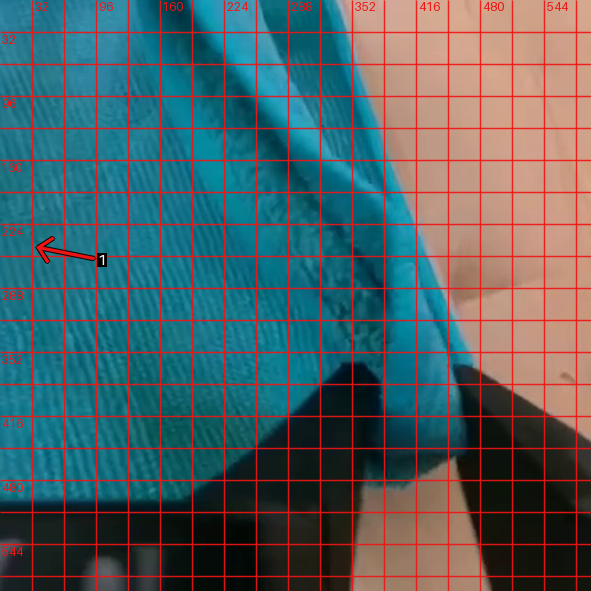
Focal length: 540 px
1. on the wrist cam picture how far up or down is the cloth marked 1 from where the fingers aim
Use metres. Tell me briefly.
Just 0.023 m up.
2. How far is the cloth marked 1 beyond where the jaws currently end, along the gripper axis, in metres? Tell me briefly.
Roughly 0.024 m ahead of the tips.
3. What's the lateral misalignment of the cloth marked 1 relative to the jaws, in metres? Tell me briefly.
Something like 0.087 m left.
